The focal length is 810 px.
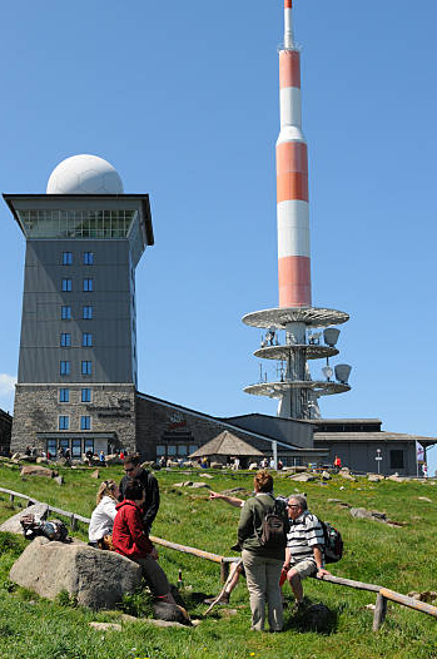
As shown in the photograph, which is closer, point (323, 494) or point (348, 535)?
point (348, 535)

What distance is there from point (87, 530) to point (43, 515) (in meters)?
1.94

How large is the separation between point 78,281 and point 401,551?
58606 mm

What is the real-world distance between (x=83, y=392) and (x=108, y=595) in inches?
2391

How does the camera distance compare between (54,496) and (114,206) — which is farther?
(114,206)

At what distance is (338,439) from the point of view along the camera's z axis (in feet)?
245

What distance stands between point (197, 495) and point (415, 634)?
19.9 metres

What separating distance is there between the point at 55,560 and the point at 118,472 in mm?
32647

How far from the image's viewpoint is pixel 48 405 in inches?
2742

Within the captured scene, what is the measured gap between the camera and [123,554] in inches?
434

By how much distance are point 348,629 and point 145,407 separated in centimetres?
6203

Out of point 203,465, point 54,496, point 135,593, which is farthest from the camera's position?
point 203,465

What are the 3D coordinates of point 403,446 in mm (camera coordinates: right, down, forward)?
(16935, 10701, 74571)

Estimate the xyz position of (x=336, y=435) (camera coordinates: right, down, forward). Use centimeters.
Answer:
(1084, 975, 7513)

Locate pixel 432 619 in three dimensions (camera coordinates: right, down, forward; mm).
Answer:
(2989, 4047, 11414)

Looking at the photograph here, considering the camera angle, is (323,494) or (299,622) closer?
(299,622)

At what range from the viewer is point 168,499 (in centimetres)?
2701

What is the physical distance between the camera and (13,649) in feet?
24.8

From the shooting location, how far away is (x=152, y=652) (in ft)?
25.8

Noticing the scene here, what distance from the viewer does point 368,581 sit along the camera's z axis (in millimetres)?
14837

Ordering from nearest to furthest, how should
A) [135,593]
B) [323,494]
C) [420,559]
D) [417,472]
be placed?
[135,593] < [420,559] < [323,494] < [417,472]

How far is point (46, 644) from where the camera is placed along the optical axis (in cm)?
764

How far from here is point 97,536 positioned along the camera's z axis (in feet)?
39.9
